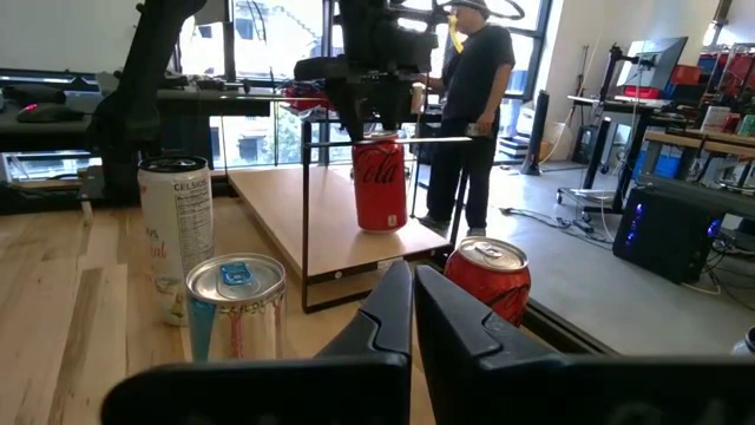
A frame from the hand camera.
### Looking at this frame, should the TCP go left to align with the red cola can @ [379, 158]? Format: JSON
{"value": true}

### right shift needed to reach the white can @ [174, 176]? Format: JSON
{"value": false}

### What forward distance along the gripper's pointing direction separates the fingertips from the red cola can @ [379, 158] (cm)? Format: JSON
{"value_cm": 34.8}

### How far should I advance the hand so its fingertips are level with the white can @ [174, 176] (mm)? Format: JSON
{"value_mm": 206}

